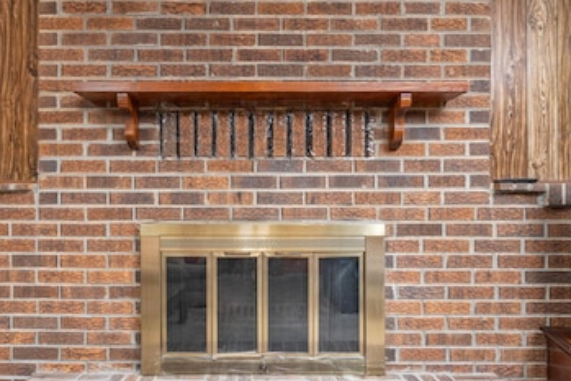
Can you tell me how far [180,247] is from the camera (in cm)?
205

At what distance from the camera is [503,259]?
214 cm

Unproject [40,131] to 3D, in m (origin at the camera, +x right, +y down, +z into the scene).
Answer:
(-0.94, -0.22, 2.07)

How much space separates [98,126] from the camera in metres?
2.08

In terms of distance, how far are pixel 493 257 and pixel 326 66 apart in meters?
0.96

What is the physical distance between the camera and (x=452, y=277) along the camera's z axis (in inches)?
83.6

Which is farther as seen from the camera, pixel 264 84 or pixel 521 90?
pixel 521 90

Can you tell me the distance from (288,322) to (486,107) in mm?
1113

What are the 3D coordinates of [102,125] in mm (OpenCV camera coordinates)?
(-700, -248, 2081)

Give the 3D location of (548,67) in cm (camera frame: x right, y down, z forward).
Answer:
(105, -49, 228)

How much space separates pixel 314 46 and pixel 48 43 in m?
1.01

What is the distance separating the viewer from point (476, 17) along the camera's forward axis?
7.03ft

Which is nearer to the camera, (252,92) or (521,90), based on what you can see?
(252,92)

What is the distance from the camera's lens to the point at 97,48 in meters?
2.07

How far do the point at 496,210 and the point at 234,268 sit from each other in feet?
3.35

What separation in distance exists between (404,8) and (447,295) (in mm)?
1097

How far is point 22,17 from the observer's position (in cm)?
215

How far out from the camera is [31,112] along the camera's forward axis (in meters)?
2.16

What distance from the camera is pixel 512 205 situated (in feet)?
7.04

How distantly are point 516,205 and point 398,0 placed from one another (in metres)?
0.90
